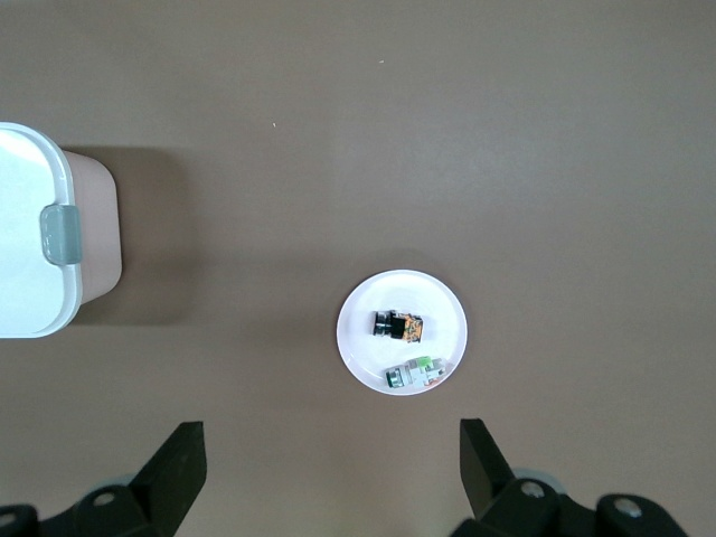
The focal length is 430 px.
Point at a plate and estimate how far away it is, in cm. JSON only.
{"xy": [406, 291], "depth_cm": 61.6}
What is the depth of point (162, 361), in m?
0.649
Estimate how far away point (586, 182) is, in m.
0.588
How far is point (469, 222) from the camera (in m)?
0.602
